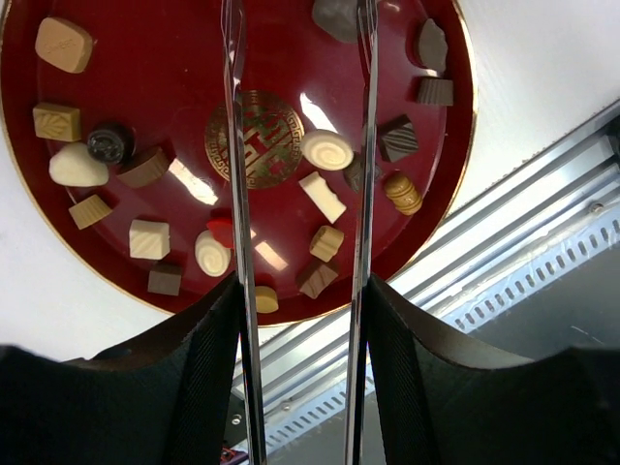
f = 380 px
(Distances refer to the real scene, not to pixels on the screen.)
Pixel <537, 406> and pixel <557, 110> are 317 mm apart.
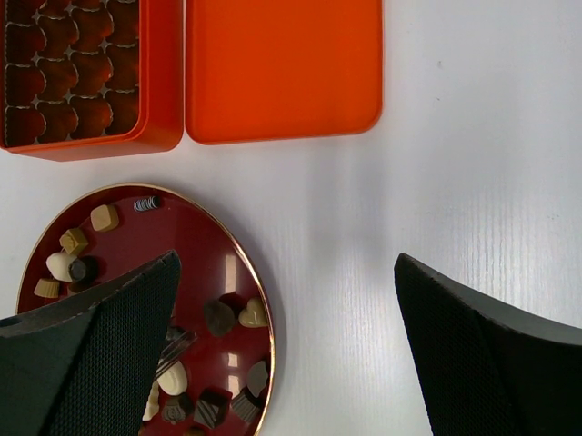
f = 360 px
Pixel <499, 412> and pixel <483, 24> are 295 mm apart.
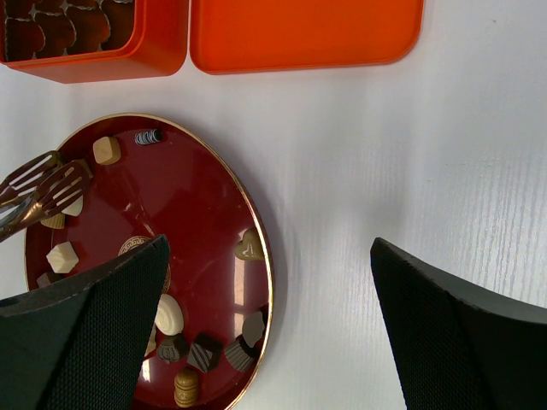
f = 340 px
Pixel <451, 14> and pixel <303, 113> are 118 mm apart.
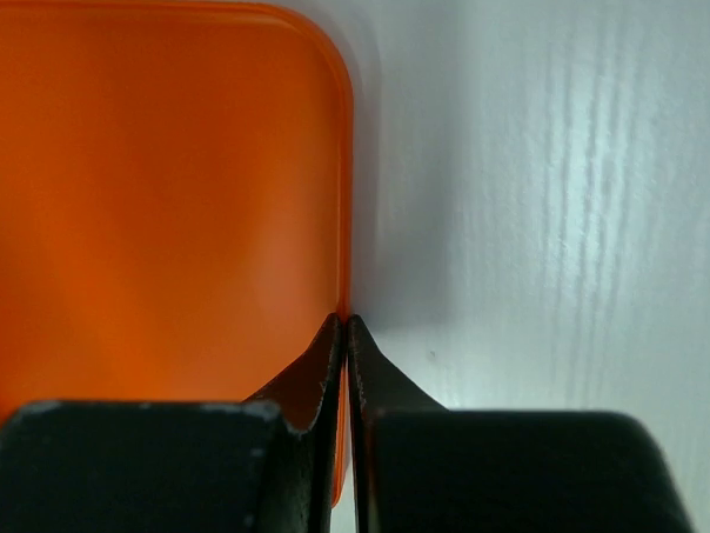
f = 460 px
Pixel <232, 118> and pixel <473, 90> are 65 mm apart.
